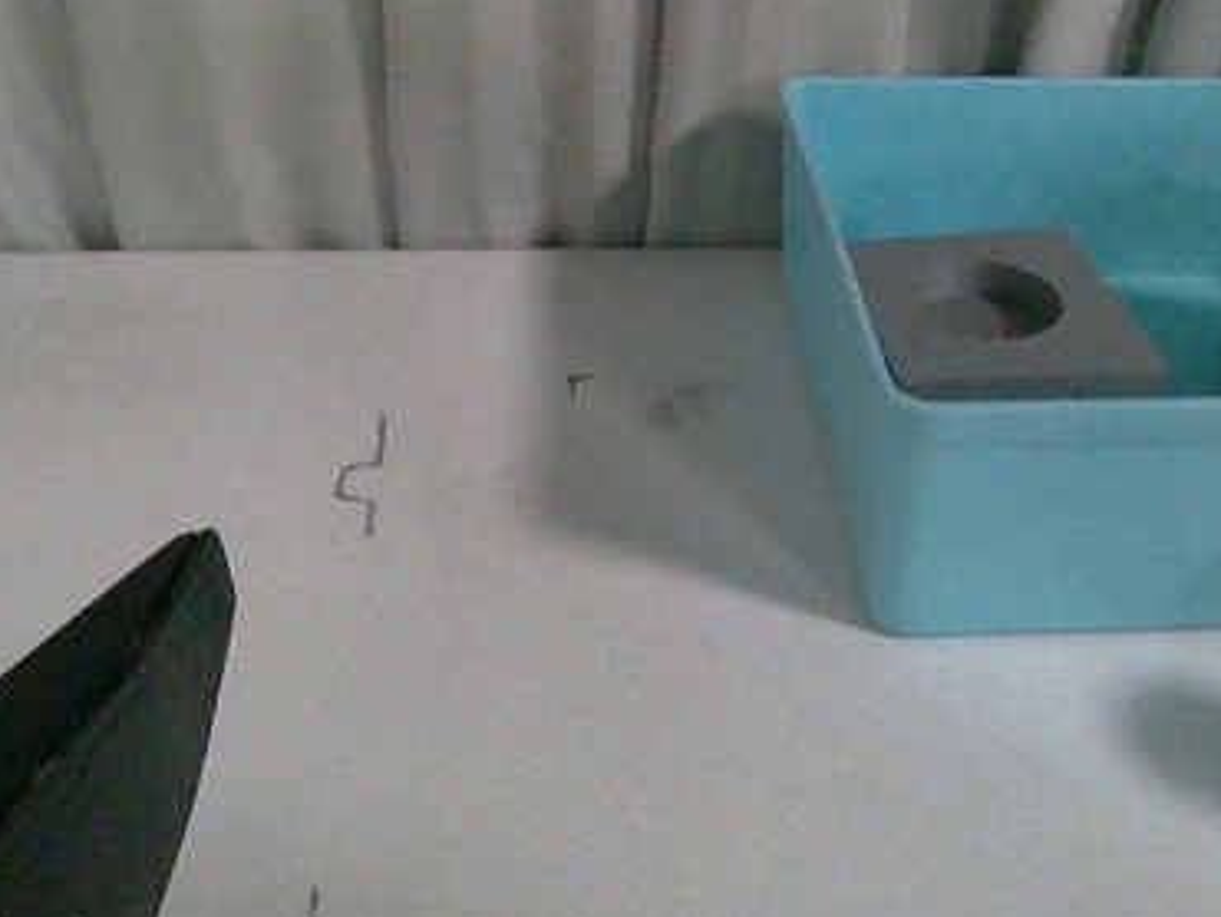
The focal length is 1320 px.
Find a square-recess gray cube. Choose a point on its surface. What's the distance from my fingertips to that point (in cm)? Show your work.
Where the fingertips would meet: at (735, 547), depth ≈ 10.2 cm
Square-recess gray cube: at (975, 315), depth ≈ 47.7 cm
Forward = object depth - fingertip depth = 47.7 - 10.2 = 37.5 cm
Right of the fingertips ≈ 12.0 cm
Down from the fingertips ≈ -0.5 cm
Straight-line distance = sqrt(forward^2 + right^2 + down^2) = sqrt(37.5^2 + 12.0^2 + (-0.5)^2) = 39.4 cm
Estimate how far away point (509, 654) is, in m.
0.43
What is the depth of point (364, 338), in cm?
58.4
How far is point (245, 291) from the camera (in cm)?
61.4
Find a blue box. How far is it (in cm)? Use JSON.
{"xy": [1107, 539], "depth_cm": 40.9}
